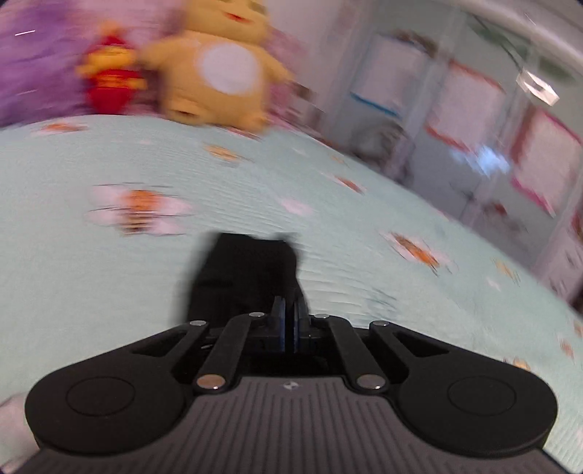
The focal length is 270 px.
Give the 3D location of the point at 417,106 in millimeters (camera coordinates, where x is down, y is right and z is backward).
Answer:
(-1008, 919, -1732)

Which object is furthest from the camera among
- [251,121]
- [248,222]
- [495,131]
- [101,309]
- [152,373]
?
[495,131]

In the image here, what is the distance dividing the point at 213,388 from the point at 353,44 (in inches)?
93.24

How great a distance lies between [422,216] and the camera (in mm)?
659

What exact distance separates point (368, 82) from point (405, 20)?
0.684 metres

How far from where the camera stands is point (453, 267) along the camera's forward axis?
1.445 ft

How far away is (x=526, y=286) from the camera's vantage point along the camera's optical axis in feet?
1.744

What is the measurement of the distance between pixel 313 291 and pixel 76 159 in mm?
411

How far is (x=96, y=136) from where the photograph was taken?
416 millimetres

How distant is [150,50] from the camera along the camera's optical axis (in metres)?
0.657

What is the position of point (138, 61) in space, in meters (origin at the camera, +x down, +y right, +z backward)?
(-0.562, -0.493, -0.615)

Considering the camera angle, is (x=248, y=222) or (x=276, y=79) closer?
(x=248, y=222)

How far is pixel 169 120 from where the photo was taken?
2.276 ft

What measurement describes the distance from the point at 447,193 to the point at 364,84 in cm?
110.1

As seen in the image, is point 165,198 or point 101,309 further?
point 165,198

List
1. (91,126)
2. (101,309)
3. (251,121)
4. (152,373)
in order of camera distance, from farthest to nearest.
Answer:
(251,121), (91,126), (101,309), (152,373)

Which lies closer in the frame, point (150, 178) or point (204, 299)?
point (204, 299)

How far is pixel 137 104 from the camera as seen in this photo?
2.188 feet

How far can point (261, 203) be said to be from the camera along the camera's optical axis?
0.395m

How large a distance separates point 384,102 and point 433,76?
0.461m

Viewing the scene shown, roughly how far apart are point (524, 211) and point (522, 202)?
0.065m

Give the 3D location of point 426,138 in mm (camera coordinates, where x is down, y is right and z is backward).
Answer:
(-757, 969, -1751)

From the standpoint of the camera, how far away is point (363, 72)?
6.218ft
